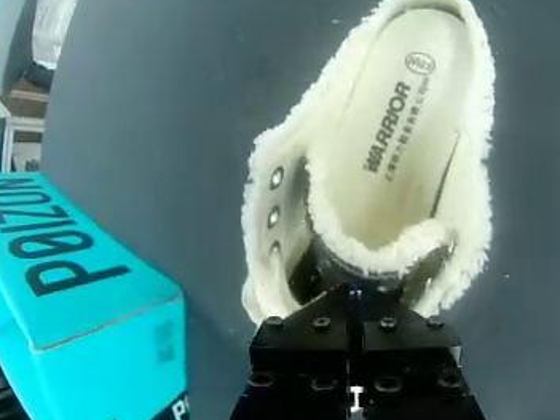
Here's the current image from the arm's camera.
(1) Please tell me the depth of the point at x=476, y=152 as seen from the camera. Measure in inches. Leave out the unit.
Solution: 4.0
(2) Is the point at x=272, y=88 less than 4.9in from the camera? Reply YES or NO.
Solution: NO
(3) Is the gap between the camera and the point at x=327, y=320 smaller than 1in? Reply YES or NO.
Solution: NO
